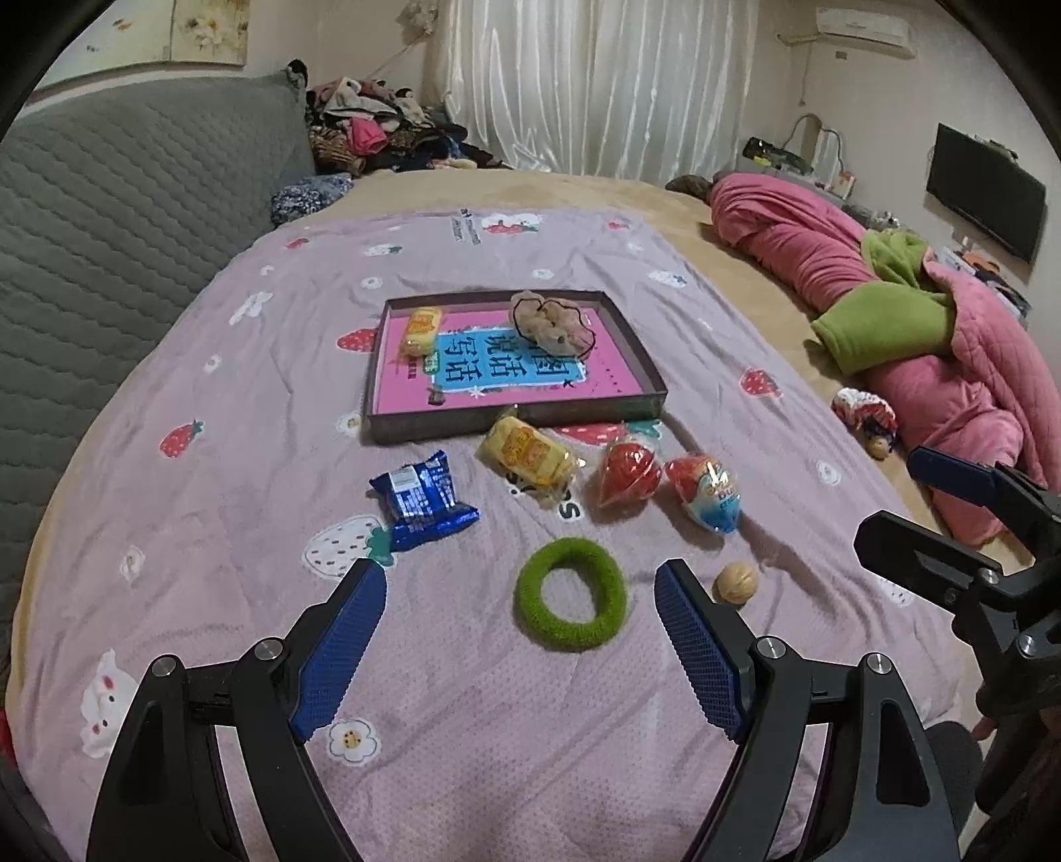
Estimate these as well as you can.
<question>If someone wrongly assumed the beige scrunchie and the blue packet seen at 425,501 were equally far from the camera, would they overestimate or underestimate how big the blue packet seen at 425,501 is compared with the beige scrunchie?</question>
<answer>overestimate</answer>
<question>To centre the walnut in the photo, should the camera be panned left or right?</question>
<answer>right</answer>
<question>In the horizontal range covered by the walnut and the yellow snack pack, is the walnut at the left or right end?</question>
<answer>right</answer>
